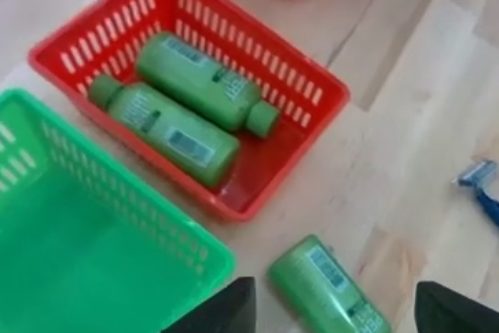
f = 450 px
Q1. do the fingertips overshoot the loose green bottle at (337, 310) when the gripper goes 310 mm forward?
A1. Yes

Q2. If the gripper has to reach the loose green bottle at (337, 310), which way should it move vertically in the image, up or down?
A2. Down

